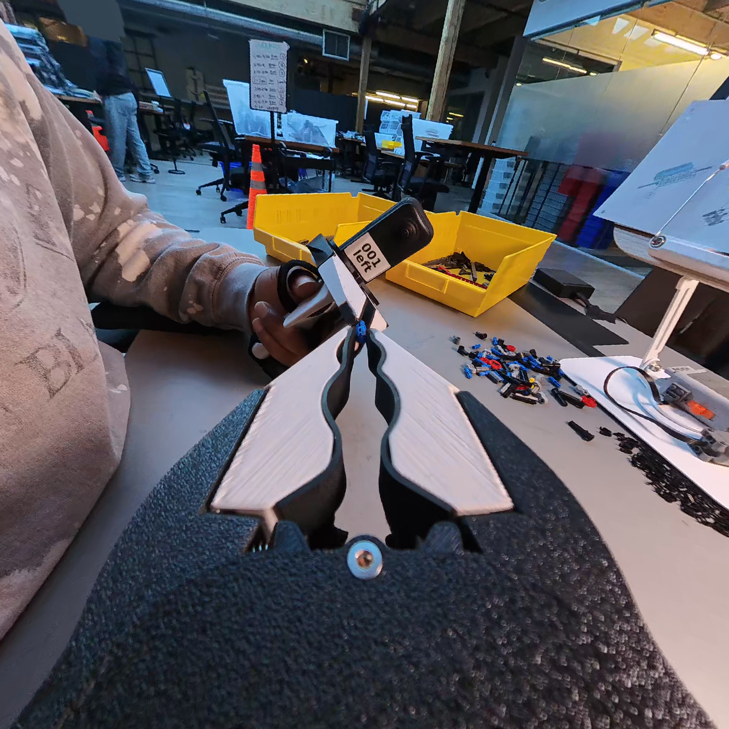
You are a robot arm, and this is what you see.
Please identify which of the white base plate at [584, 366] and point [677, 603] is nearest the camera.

point [677, 603]

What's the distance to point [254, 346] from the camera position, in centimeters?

28.5

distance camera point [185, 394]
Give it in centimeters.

28.3

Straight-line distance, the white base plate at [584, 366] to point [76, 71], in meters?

5.474

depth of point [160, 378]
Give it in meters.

0.296

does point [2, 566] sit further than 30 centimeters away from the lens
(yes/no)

no

